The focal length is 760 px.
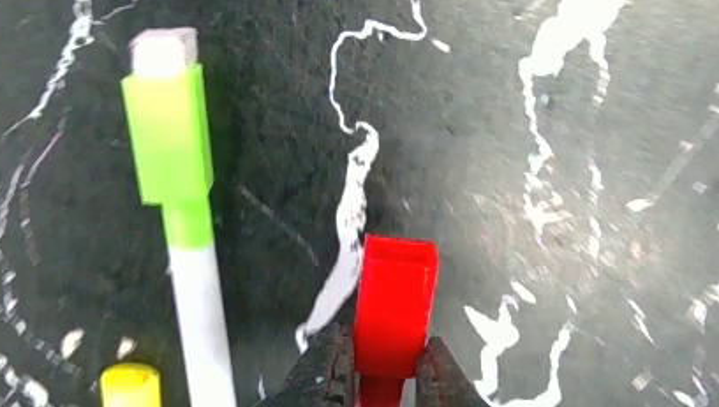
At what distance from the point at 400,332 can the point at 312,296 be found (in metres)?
0.035

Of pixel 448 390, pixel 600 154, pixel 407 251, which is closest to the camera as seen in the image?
pixel 448 390

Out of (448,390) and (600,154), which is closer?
(448,390)

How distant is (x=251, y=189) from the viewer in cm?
15.8

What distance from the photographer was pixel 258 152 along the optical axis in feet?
0.509

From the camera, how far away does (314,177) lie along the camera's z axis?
6.18 inches

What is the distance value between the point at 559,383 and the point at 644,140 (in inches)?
2.33

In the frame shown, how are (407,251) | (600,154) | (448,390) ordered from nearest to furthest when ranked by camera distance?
(448,390) < (407,251) < (600,154)

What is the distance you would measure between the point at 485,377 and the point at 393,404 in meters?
0.039

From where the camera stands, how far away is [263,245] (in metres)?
0.162

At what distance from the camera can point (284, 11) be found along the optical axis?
5.75 inches

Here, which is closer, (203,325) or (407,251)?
(407,251)

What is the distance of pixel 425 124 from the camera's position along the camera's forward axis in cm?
15.3

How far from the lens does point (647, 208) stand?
0.521ft

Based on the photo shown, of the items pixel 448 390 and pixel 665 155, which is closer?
pixel 448 390

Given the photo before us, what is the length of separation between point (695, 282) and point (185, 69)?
116mm

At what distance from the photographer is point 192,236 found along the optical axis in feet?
0.493

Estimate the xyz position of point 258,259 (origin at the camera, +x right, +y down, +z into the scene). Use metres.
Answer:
(-0.021, 0.012, 0.163)

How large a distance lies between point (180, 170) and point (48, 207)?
3.5 centimetres

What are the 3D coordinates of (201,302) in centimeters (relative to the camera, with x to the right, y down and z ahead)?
(-3.2, 2.0, 15.7)

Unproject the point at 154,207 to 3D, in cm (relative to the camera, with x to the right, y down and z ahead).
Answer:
(-4.2, 0.1, 15.9)

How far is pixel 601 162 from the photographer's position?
0.156 metres

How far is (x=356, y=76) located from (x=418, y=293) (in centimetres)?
4.5
